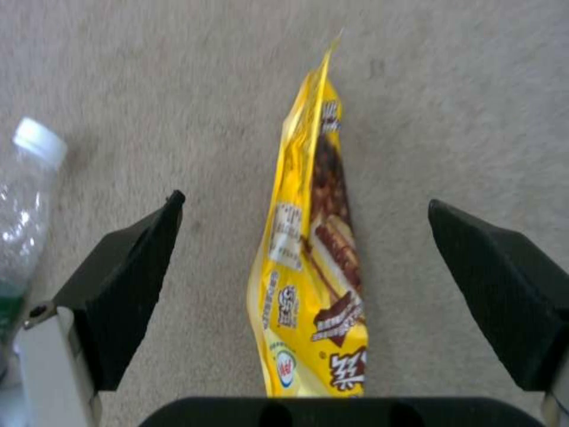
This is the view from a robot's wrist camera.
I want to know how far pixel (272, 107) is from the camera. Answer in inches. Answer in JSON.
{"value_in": 8.6}
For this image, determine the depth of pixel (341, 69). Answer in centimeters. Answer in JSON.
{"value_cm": 21.8}
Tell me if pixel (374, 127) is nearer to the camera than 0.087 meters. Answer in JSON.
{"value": false}
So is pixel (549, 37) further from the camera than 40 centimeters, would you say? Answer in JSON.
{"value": false}
